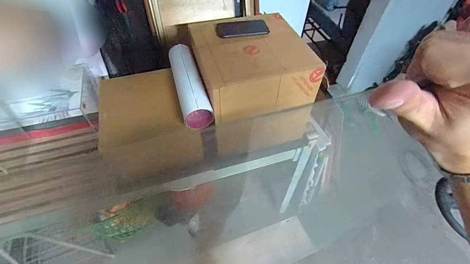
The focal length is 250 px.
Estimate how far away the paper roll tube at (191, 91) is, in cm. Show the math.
Edge pixels: (179, 43), (201, 129)
Real size: about 25.6 cm
Size in the image = sqrt((201 - 179)^2 + (129 - 43)^2) = 89 px
Depth = focal length * real size / size in the image = 250 * 25.6 / 89 = 71.9 cm
